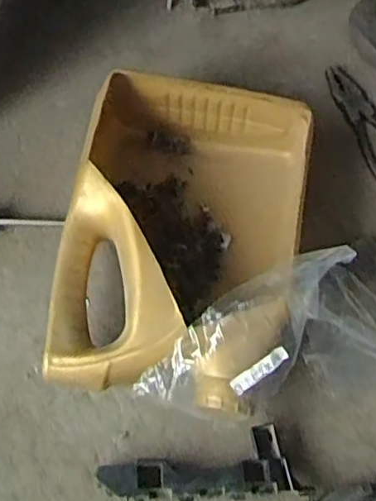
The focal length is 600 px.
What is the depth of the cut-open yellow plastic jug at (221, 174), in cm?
55.0
